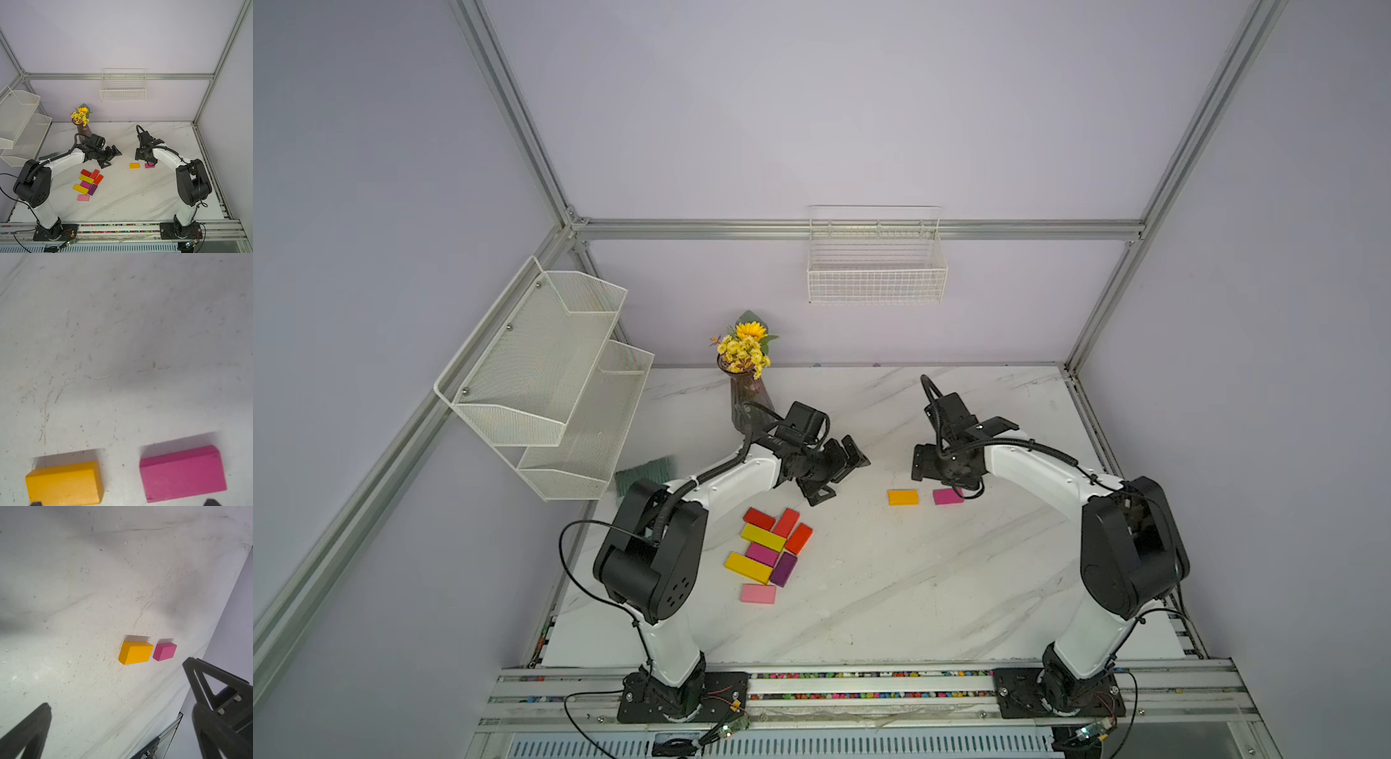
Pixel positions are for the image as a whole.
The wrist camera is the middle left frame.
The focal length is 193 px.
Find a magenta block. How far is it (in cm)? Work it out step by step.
Location: (182, 475)
Edge pixels: (141, 481), (223, 467)
Apparent size = sqrt((223 - 141)^2 + (481 - 467)^2) = 83 px
Real size ≈ 6.0 cm
Depth = focal length * real size / apparent size = 193 * 6.0 / 83 = 14.0 cm
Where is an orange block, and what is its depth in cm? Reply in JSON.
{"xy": [65, 486], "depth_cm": 15.8}
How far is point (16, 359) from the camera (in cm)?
16.8
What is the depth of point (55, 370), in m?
0.165
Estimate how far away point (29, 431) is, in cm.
17.3
